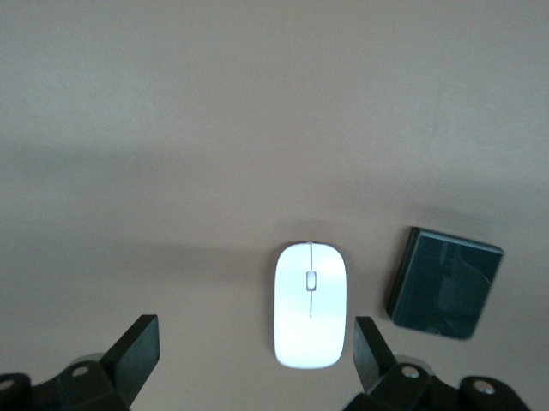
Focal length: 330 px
What depth would a depth sensor at the camera report for the surface at (21, 238) (m)? Roughly is fine. 0.28 m
Looking at this photo, what's the depth of the white mouse (m)? Roughly is fine. 0.26 m
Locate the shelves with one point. No shelves visible
